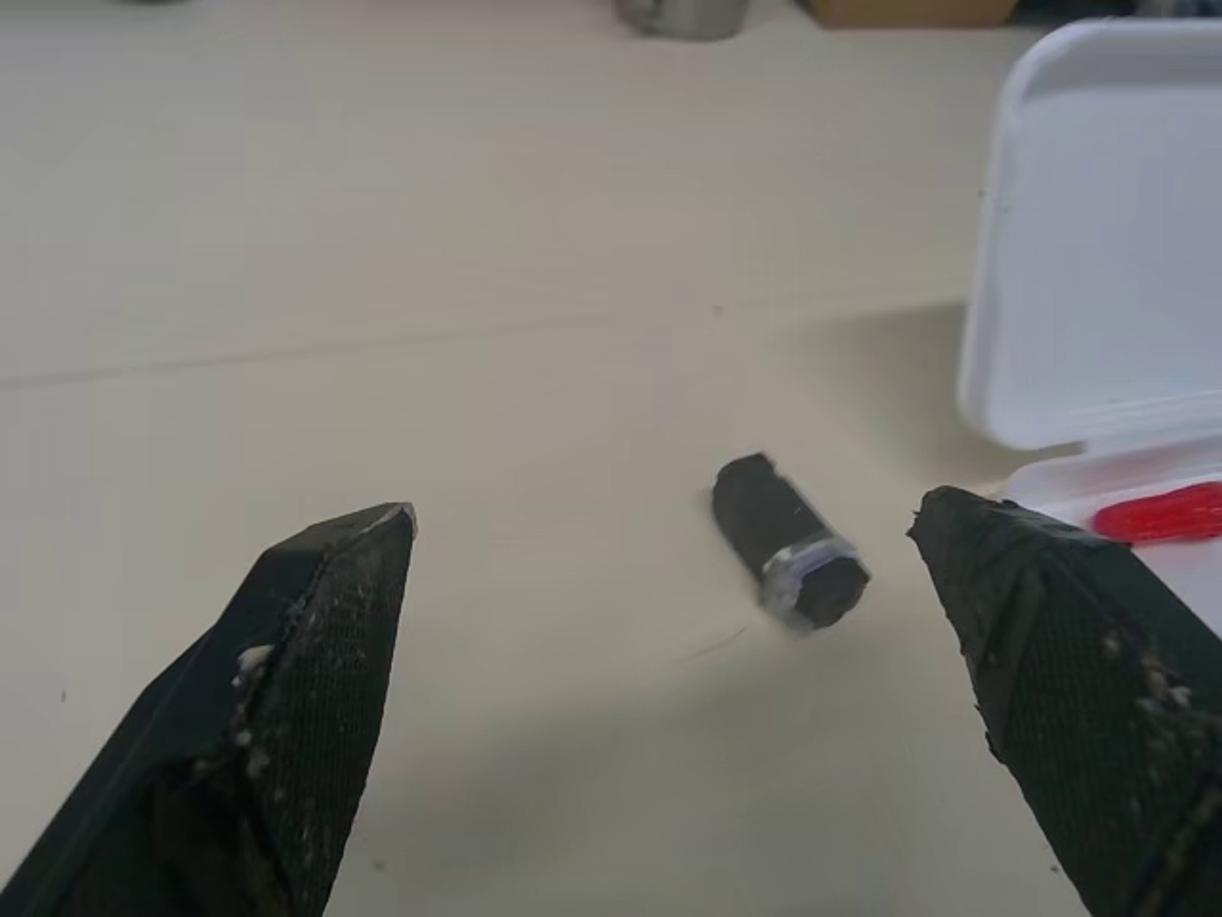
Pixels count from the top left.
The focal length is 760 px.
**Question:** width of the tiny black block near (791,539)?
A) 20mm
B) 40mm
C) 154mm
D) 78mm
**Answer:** A

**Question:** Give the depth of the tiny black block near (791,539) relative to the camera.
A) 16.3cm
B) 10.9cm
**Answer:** A

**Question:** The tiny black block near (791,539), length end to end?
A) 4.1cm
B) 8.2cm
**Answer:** A

